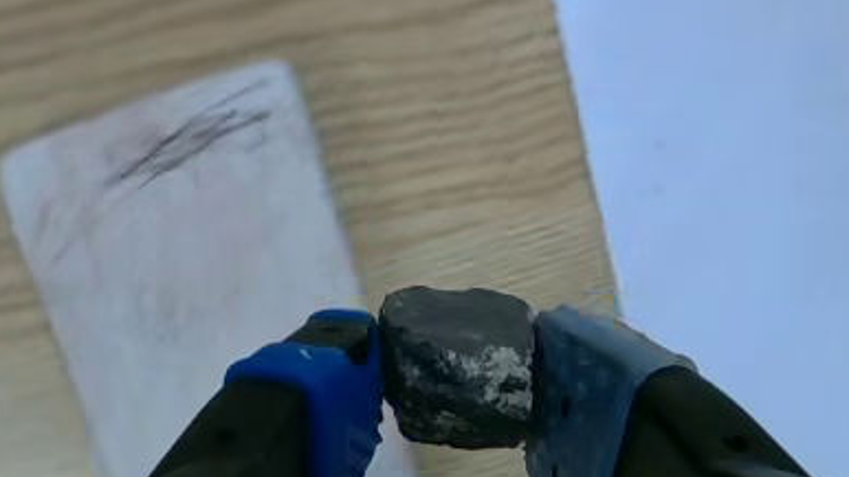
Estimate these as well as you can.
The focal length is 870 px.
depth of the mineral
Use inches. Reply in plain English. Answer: Its depth is about 5.1 in.
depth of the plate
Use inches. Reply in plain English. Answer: Its depth is about 6.7 in.
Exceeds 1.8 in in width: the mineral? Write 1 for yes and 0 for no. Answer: 0
